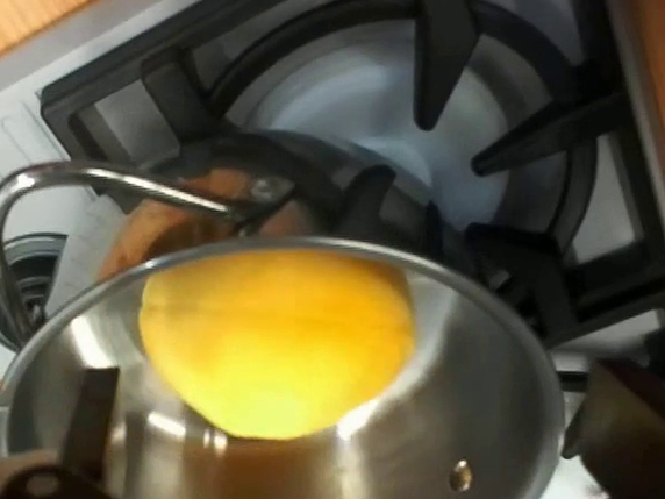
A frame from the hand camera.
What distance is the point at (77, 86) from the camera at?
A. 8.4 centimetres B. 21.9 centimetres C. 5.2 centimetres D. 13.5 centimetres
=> B.
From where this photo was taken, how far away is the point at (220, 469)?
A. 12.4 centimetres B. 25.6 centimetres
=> B.
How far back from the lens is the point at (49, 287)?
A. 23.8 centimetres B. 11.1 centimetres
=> A.
